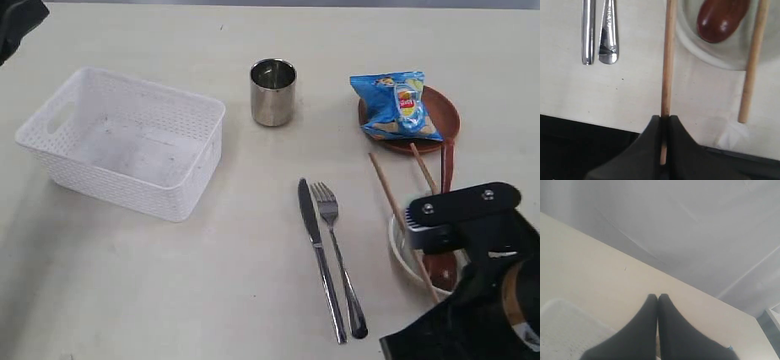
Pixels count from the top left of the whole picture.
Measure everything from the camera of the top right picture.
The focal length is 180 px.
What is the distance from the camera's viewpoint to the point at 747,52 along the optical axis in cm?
17.1

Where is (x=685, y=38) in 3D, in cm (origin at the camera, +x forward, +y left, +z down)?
(14.2, -2.0, -3.4)

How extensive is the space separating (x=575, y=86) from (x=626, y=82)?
0.054 meters

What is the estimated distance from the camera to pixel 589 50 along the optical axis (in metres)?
0.191

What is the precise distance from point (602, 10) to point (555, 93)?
4.00 inches

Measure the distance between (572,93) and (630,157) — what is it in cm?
15.8

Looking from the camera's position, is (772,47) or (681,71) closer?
(772,47)

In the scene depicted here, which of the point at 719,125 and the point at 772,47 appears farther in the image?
the point at 719,125

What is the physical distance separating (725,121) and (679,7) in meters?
0.134

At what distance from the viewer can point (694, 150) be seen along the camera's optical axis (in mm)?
76

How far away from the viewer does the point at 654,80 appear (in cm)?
20.1

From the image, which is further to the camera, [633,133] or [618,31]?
[633,133]

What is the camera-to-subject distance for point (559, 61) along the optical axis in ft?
0.637

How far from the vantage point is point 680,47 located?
0.195 metres

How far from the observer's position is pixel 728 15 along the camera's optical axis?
0.164 m

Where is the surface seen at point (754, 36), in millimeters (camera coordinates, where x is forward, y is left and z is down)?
(140, -71, -35)

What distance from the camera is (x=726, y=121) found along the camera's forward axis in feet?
0.700
